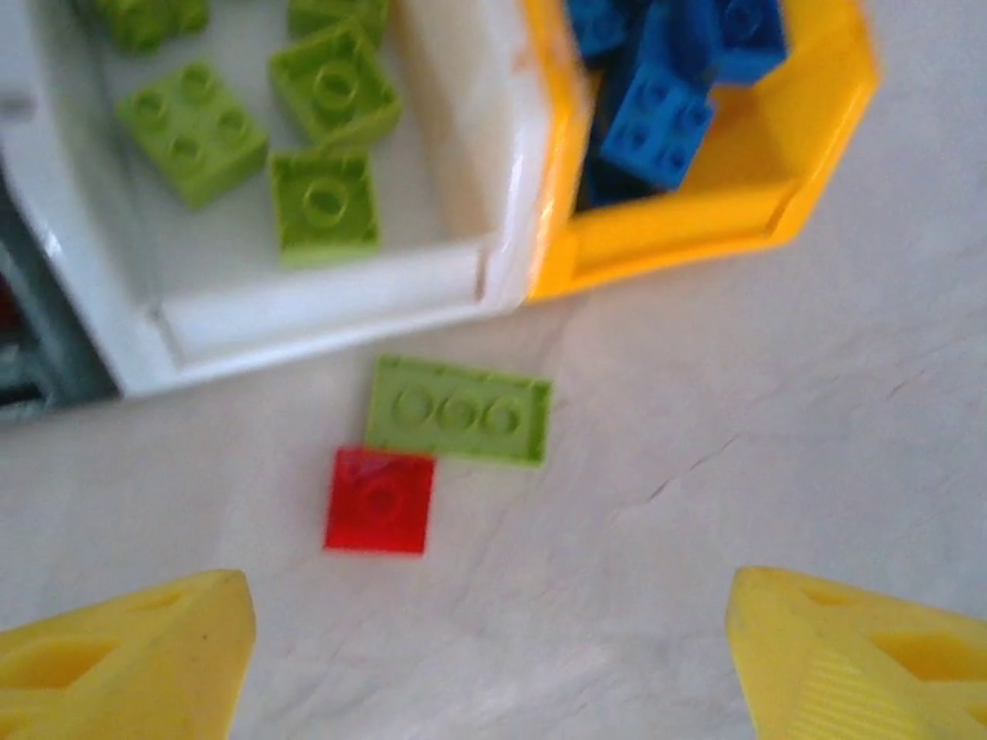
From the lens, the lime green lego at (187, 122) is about 18.0 centimetres away.
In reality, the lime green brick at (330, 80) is 3.3 centimetres wide.
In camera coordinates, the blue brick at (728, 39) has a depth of 20.2 centimetres.
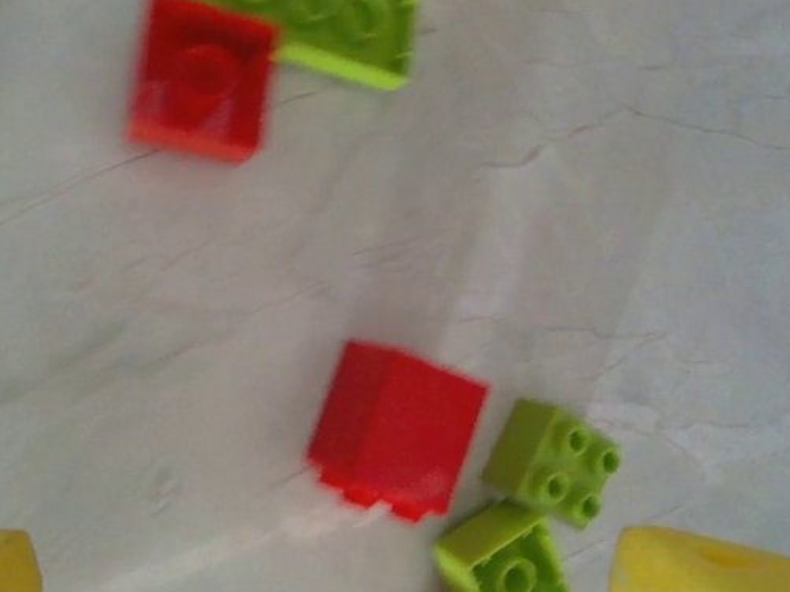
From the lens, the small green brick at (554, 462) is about 19.5 centimetres away.
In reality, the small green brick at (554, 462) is 3.5 centimetres wide.
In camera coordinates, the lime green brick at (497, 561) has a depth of 18.8 centimetres.
